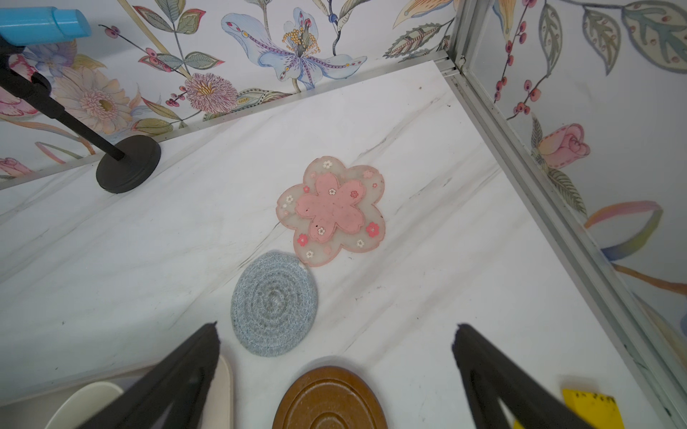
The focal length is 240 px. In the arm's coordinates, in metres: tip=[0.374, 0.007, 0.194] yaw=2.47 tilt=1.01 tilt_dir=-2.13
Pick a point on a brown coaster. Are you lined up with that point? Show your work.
Brown coaster: pixel (330, 399)
Going straight down, the gripper lands at: (363, 347)
Gap right in the image ≈ -0.033 m
Gap up in the image ≈ -0.040 m
Image right, in the arm's axes = (cos(yaw), sin(yaw)) = (cos(2.47), sin(2.47)) = (-0.783, 0.622)
Image up, in the arm's axes = (-sin(yaw), cos(yaw)) = (-0.622, -0.783)
Move = gap right · image right + gap up · image up = -0.033 · (-0.783, 0.622) + (-0.040) · (-0.622, -0.783) = (0.051, 0.011) m
Target = tip + move = (0.374, 0.007) + (0.051, 0.011) = (0.425, 0.018) m
Distance to move = √(0.051² + 0.011²) = 0.052 m
Lined up (within 0.02 m)? 0.052 ≥ 0.02, so no
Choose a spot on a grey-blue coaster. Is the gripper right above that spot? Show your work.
Grey-blue coaster: pixel (274, 302)
Going straight down, the gripper lands at: (363, 347)
Gap right in the image ≈ -0.100 m
Gap up in the image ≈ 0.044 m
Image right, in the arm's axes = (cos(yaw), sin(yaw)) = (cos(2.47), sin(2.47)) = (-0.783, 0.622)
Image up, in the arm's axes = (-sin(yaw), cos(yaw)) = (-0.622, -0.783)
Move = gap right · image right + gap up · image up = -0.100 · (-0.783, 0.622) + 0.044 · (-0.622, -0.783) = (0.051, -0.097) m
Target = tip + move = (0.374, 0.007) + (0.051, -0.097) = (0.425, -0.090) m
Distance to move = √(0.051² + (-0.097)²) = 0.110 m
Lined up (within 0.02 m)? 0.110 ≥ 0.02, so no
